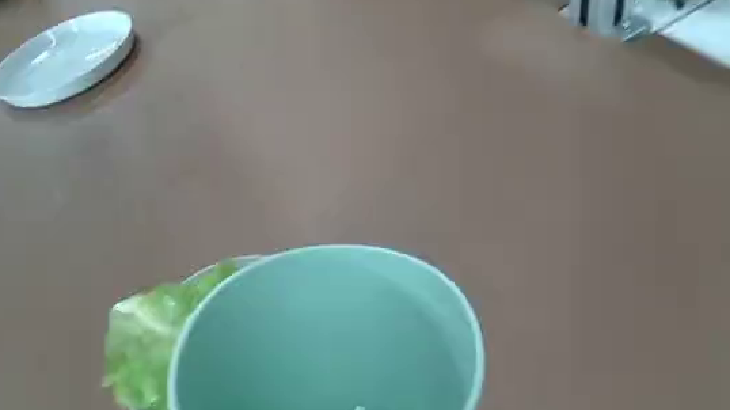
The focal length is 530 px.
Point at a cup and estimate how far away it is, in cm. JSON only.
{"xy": [326, 378], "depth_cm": 15.1}
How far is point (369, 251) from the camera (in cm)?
13.2
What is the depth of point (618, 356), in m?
0.28
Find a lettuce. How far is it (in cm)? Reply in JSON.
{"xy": [145, 323], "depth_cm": 29.7}
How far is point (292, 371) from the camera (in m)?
0.15
